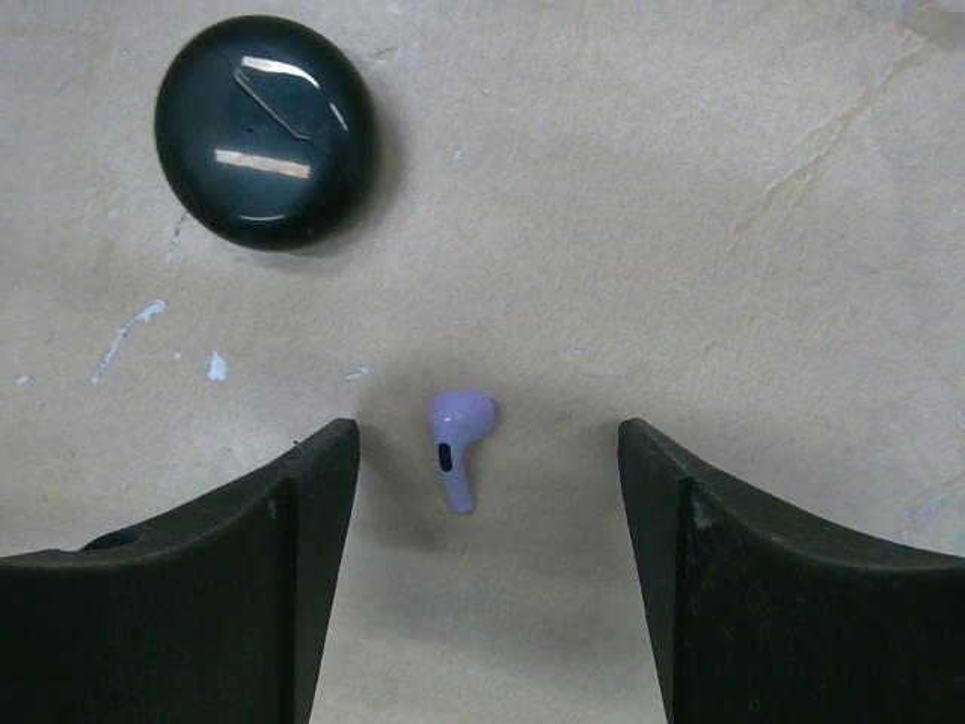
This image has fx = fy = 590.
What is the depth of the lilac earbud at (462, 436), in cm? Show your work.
Physical span: about 3.3 cm
Opposite edges: (462, 389), (462, 513)
Span in pixels = 513 - 389 = 124 px
Distance from the camera = focal length * physical span / span in pixels = 590 * 3.3 / 124 = 15.7 cm
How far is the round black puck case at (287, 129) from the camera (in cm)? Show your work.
Physical span: about 4.7 cm
Opposite edges: (156, 148), (371, 117)
Span in pixels = sqrt((371 - 156)^2 + (148 - 117)^2) = 217 px
Distance from the camera = focal length * physical span / span in pixels = 590 * 4.7 / 217 = 12.8 cm
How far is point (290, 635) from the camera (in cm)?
9.9
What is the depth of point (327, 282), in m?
0.15
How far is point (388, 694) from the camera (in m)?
0.17
